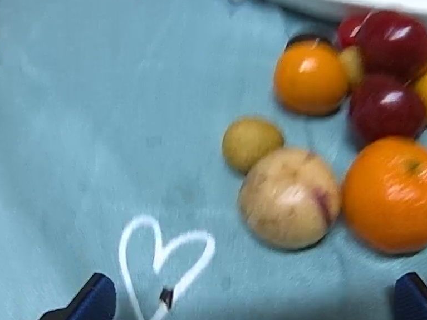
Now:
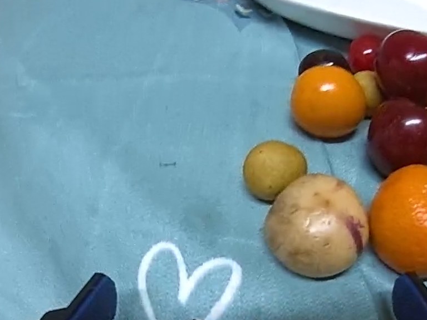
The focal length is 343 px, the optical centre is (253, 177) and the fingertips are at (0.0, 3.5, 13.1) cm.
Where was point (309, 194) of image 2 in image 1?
[277, 165]
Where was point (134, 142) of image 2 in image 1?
[125, 124]
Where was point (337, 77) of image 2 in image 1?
[319, 55]
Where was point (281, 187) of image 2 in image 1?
[255, 160]
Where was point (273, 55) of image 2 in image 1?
[262, 37]
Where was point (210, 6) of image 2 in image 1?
out of view
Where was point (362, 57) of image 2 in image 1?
[348, 38]
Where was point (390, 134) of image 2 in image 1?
[368, 109]
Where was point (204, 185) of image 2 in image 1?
[186, 161]
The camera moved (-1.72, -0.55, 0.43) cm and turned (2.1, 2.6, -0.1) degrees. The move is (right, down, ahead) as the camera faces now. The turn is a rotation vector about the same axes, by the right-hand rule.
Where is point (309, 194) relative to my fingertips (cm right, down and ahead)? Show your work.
Match in image 1: (277, 165)
Lens distortion: small
Without the rotation = (277, 165) rotated by (-2.1, -2.6, 0.1) degrees = (261, 178)
Shift in x = 261 - 309 = -48 px
Pixels from centre = 261 - 253 = 8 px
Depth = (focal length * move right - pixels from centre * move ahead) / shift = (343 * (-1.72) - 8 * 0.43) / (-48) = (-589.96 - 3.44) / (-48) = -593.4 / (-48) = 12.4 cm
Right of the camera = (x - centre x) * depth / focal length = (309 - 253) * 12.4 / 343 = 2.0 cm
Down from the camera = (y - centre y) * depth / focal length = (194 - 177) * 12.4 / 343 = 0.6 cm
Offset = (right, down, depth) - fingertips = (2.0, 0.6, 12.4) - (0.0, 3.5, 13.1) = (2.0, -2.9, -0.7) cm
Between the fingers? no
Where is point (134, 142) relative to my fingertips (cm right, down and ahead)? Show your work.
Match in image 1: (125, 124)
Lens distortion: too large to triangulate
Depth by eye ≈ 17.4 cm
Right of the camera ≈ -6.3 cm
Down from the camera ≈ -1.8 cm
Offset = (right, down, depth) - fingertips = (-6.3, -1.8, 17.4) - (0.0, 3.5, 13.1) = (-6.3, -5.3, 4.3) cm
Between the fingers? no
